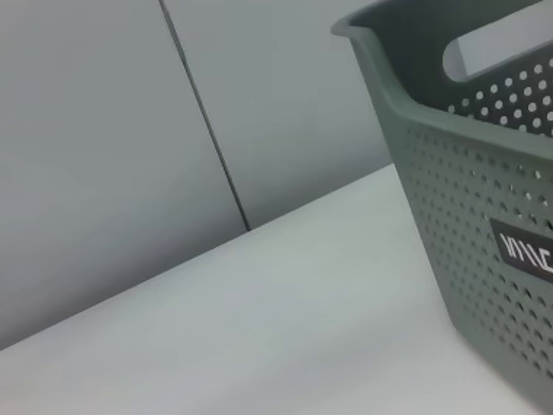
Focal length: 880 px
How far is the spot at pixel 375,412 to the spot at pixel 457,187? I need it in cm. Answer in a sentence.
Measured point to point, the spot at pixel 375,412 and the spot at pixel 457,187 are 15.3 cm apart.
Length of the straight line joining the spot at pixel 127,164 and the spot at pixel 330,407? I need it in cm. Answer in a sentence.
From the spot at pixel 127,164 to the spot at pixel 330,407 it is 38.7 cm.
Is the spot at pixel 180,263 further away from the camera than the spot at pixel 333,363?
Yep
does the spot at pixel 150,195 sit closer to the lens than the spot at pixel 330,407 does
Nope
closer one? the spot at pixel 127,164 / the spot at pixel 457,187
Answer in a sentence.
Comparing how far the spot at pixel 127,164 and the spot at pixel 457,187 are from the camera, the nearer is the spot at pixel 457,187.
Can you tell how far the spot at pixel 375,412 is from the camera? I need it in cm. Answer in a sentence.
The distance from the camera to the spot at pixel 375,412 is 49.7 cm.
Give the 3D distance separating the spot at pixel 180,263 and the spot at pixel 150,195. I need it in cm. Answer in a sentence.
A straight line from the spot at pixel 180,263 to the spot at pixel 150,195 would be 7.6 cm long.
